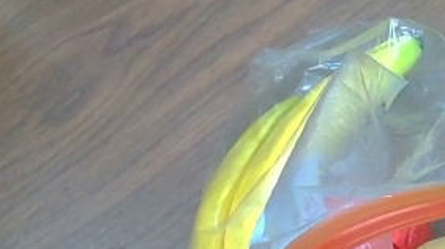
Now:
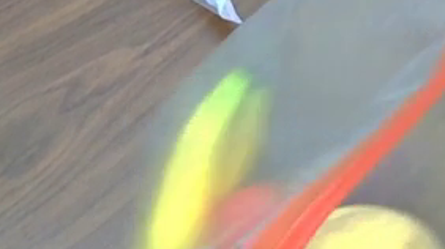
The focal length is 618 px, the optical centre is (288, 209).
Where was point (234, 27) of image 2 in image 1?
out of view
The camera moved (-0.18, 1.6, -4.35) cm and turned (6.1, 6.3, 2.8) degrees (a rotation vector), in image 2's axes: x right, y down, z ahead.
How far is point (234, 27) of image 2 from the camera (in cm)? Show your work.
Same point in image 1: out of view, so can't triangulate
Estimated depth: about 38.7 cm
